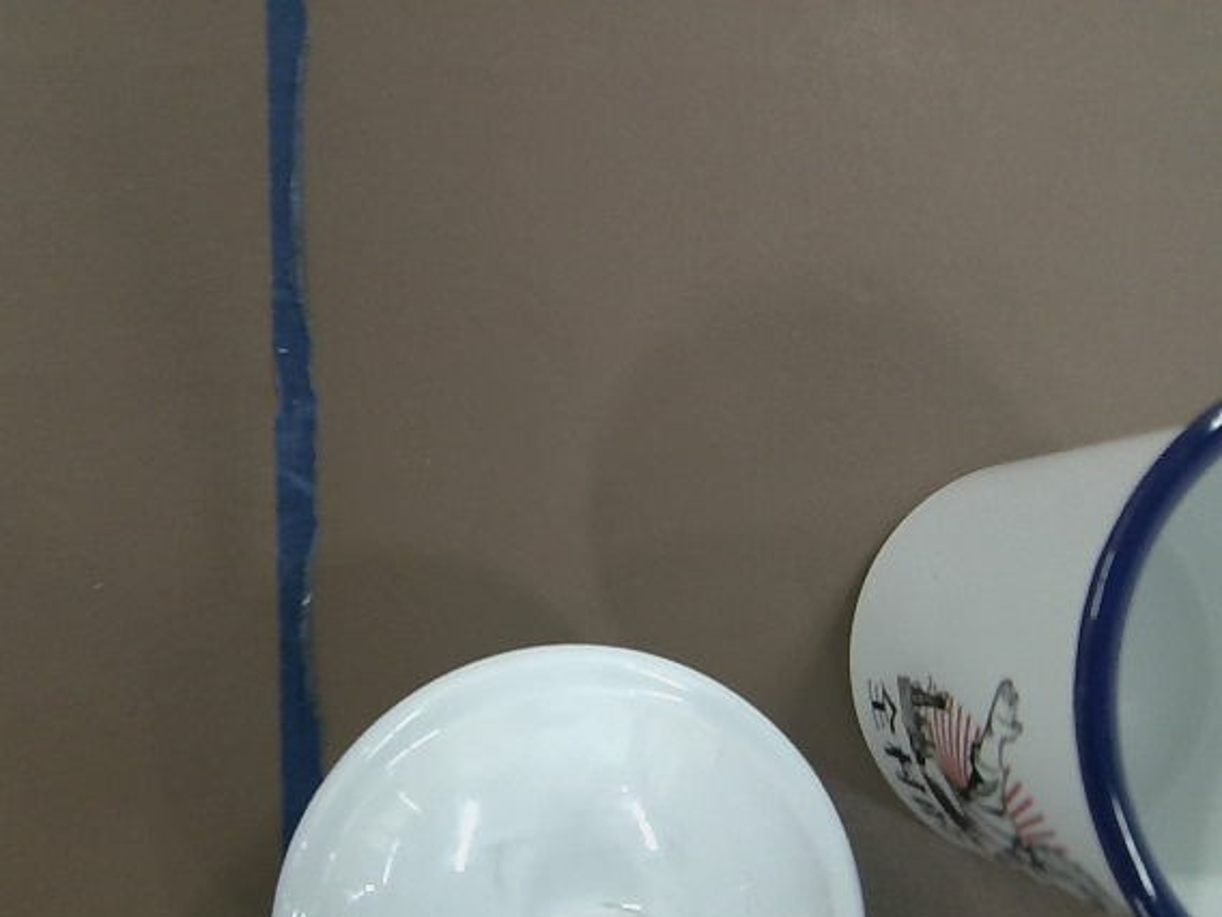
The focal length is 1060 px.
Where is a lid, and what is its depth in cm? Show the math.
Position in the image: (573, 838)
Edge pixels: (293, 839), (844, 839)
Size in the image = 844 - 293 = 551 px
Actual size ≈ 9.1 cm
Depth = focal length × actual size / size in the image = 1060 × 9.1 / 551 = 17.5 cm
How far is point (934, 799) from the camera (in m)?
0.215
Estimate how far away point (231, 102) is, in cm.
23.3
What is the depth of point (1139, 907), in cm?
15.4
